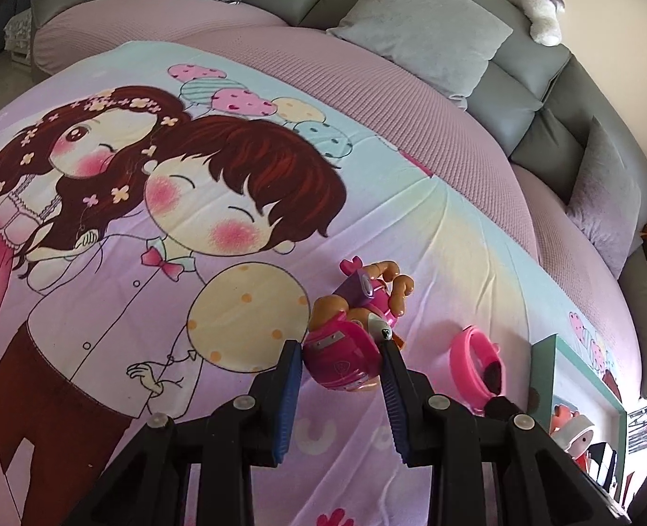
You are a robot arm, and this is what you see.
Can you measure the spot at <436, 140> to the spot at <539, 315> (metres)? Roughly is fine. About 0.29 m, straight-line.
How far does the camera sit from the spot at <539, 315> (metres)? Roughly is fine. Its depth is about 0.25 m.
So which is further, the spot at <455, 136> or the spot at <130, 376>? The spot at <455, 136> is more distant.
Is the spot at <121, 384> at a shallower depth than the spot at <183, 444>? no
